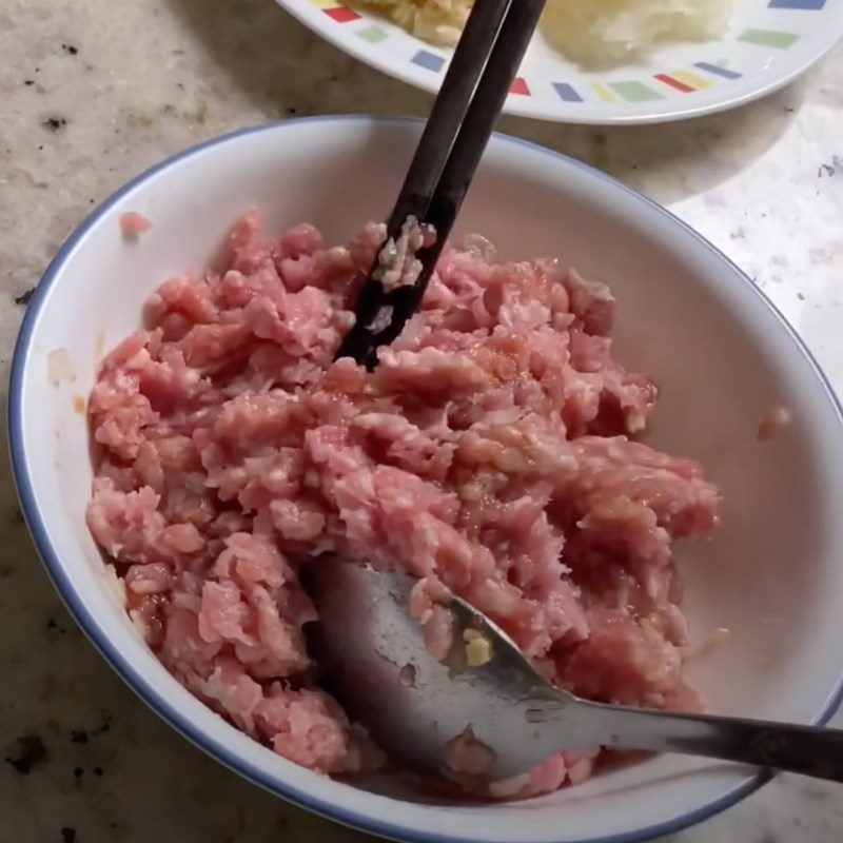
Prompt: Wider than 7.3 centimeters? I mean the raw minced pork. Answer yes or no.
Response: Yes.

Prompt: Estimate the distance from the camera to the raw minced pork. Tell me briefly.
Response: Around 32.8 centimeters.

